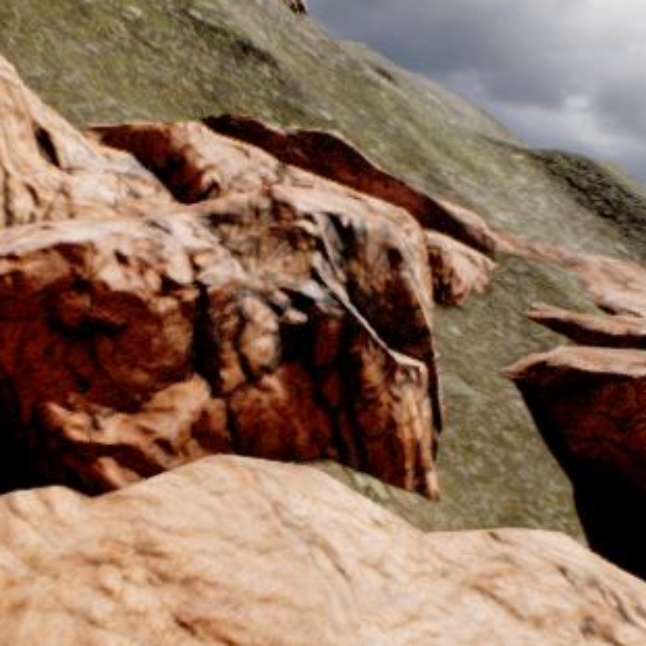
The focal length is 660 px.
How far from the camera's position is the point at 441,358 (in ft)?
94.0

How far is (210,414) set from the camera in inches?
583

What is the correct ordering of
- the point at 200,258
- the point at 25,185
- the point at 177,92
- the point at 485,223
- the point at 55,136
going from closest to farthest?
1. the point at 200,258
2. the point at 25,185
3. the point at 55,136
4. the point at 177,92
5. the point at 485,223

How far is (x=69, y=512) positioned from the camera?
12.2m

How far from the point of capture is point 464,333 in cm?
3163

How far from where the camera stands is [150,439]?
45.7 ft

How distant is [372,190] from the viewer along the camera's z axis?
123 feet

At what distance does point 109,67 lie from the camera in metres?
36.6

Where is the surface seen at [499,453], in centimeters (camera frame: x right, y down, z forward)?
(627, 479, 2442)

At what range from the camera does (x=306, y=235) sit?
737 inches

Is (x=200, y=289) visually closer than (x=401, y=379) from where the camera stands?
Yes

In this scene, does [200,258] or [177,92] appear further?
[177,92]

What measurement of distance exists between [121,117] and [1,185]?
14872 mm

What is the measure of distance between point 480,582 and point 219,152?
66.6 ft

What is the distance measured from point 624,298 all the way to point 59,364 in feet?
121

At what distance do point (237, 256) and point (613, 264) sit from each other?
3829cm

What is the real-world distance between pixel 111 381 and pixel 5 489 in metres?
3.18

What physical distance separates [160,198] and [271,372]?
1218 cm

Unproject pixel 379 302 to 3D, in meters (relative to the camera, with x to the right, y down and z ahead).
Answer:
(1.62, -0.58, 20.54)

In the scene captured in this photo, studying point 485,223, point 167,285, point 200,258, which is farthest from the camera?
point 485,223

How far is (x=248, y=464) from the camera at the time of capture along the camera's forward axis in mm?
14696

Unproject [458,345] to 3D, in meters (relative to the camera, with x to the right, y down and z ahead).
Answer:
(5.88, 1.11, 30.28)

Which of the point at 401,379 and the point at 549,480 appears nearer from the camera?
the point at 401,379
